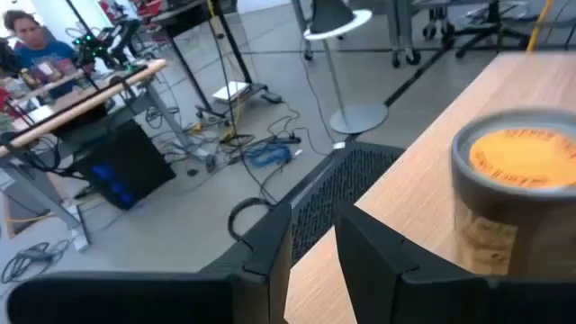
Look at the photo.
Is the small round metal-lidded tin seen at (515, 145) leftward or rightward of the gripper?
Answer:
That's right.
